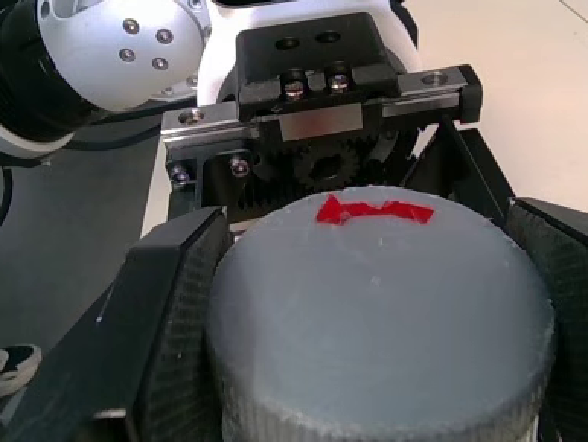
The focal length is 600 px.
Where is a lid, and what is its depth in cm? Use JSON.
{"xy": [381, 316], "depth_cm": 7.6}
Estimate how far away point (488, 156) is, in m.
0.14
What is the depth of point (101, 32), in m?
0.23
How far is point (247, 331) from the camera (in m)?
0.08
